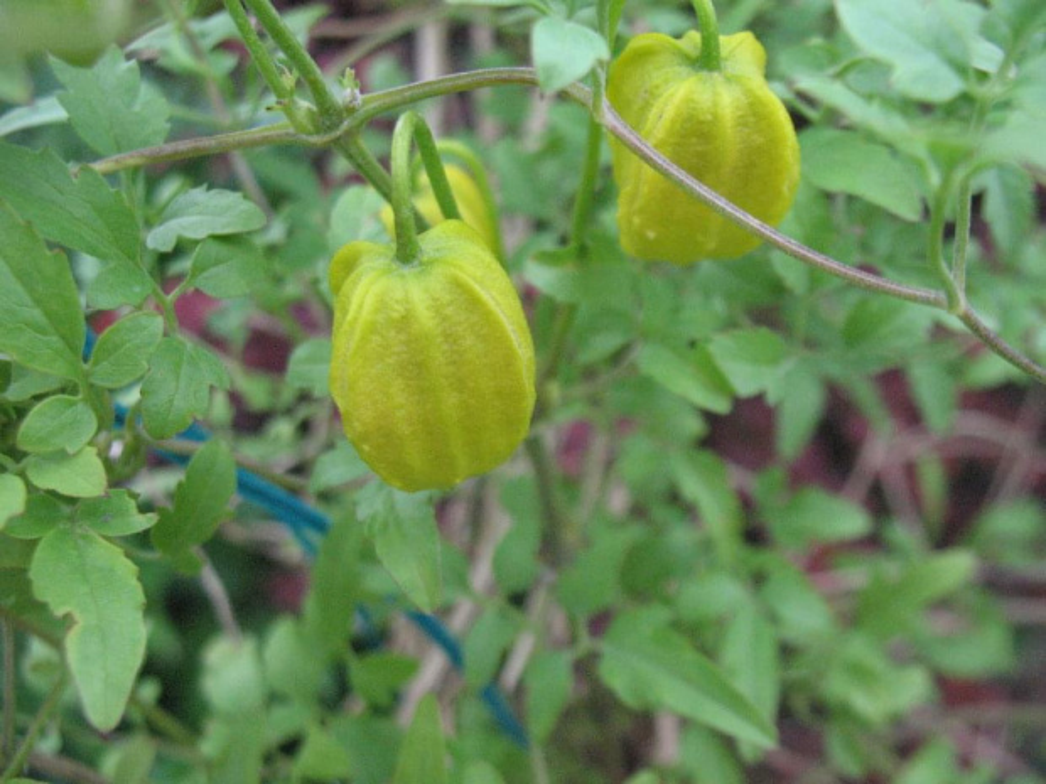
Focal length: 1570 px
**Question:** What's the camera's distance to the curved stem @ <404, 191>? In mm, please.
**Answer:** 213

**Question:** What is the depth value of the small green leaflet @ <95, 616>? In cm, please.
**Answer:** 20.6

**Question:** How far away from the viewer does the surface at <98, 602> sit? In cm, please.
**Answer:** 20.8

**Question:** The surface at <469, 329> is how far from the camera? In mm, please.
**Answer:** 212

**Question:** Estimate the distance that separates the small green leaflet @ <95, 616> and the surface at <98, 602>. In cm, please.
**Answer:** 0.2

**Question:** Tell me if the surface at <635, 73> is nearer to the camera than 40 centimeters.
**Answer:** Yep

